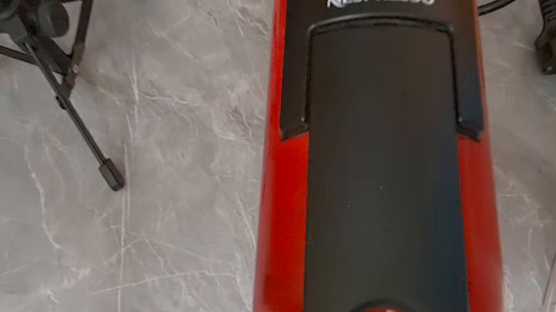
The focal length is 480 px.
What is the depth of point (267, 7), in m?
0.40
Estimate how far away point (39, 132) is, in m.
0.38
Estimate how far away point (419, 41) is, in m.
0.14
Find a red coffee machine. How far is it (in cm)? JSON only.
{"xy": [378, 242], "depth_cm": 12.3}
